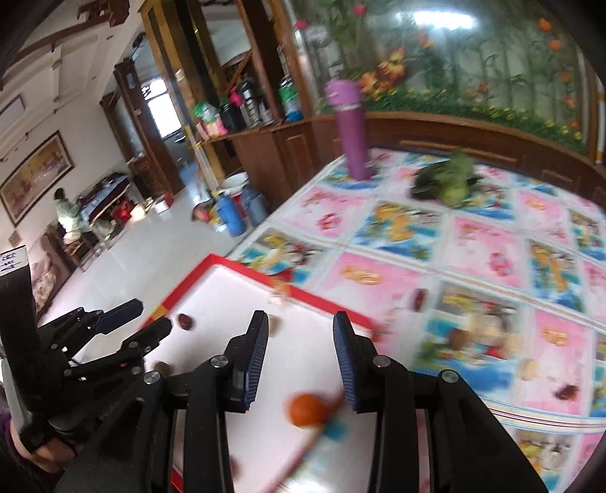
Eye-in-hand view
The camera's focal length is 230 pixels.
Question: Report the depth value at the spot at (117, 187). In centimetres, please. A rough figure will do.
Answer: Roughly 251 cm.

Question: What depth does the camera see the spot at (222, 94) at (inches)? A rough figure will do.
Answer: 65 in.

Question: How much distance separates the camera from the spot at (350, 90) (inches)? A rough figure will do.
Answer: I'd say 14 in.

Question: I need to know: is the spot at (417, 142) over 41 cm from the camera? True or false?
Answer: True

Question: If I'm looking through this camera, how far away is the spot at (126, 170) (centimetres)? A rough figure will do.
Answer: Somewhere near 348 cm.

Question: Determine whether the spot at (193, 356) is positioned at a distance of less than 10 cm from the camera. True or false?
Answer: False

